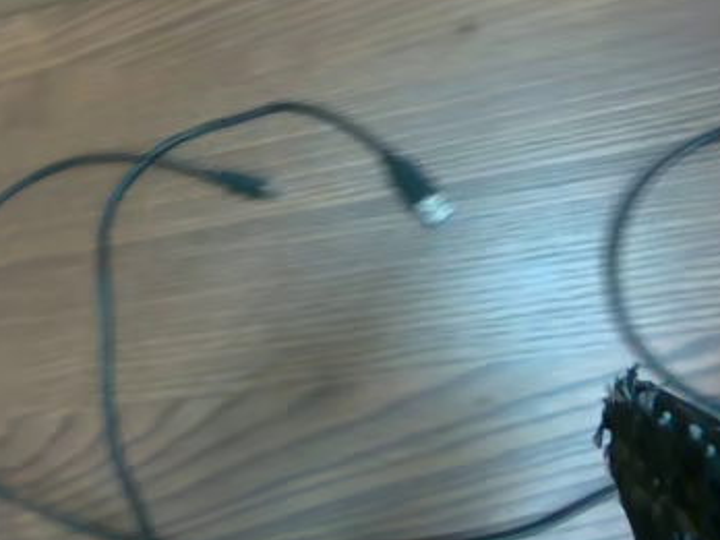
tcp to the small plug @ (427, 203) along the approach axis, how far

238mm

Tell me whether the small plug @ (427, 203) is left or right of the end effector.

right

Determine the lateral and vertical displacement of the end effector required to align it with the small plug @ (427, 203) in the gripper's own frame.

71mm to the right, 94mm down

